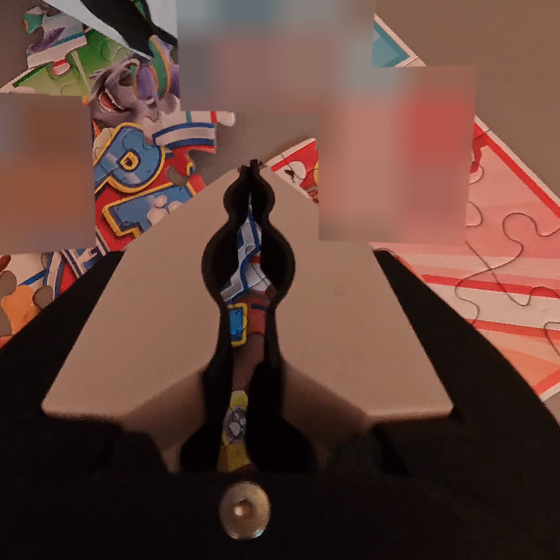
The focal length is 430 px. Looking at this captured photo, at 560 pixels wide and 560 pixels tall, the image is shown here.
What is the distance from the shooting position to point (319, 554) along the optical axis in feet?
0.170

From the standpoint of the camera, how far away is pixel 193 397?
0.237 feet

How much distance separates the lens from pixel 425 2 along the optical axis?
167 mm

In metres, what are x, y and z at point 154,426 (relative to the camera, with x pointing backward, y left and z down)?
(-0.069, 0.020, 0.021)

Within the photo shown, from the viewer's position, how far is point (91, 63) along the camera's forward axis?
18.9cm

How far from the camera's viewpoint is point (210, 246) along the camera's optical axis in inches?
3.76

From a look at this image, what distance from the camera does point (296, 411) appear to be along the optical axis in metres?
0.078

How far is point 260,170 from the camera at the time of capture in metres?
0.123

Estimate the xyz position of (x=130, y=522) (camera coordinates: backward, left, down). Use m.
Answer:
(-0.052, 0.017, 0.026)

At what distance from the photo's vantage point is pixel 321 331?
0.262ft

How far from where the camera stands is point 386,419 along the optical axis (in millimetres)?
69
